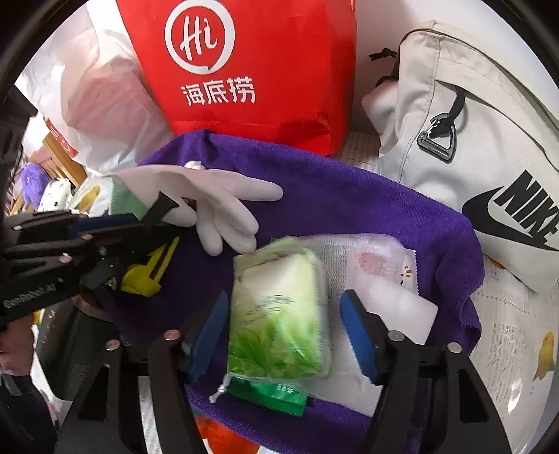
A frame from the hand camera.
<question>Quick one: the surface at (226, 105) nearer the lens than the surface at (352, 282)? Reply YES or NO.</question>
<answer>NO</answer>
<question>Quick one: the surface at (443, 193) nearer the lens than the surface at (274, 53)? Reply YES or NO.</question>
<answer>NO</answer>
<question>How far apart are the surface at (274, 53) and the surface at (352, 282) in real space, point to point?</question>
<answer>17.2 cm</answer>
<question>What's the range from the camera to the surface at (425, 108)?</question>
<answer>12.5 cm</answer>
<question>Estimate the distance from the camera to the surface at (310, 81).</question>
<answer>13.3 cm</answer>
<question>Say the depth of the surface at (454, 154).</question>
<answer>11.7 cm</answer>
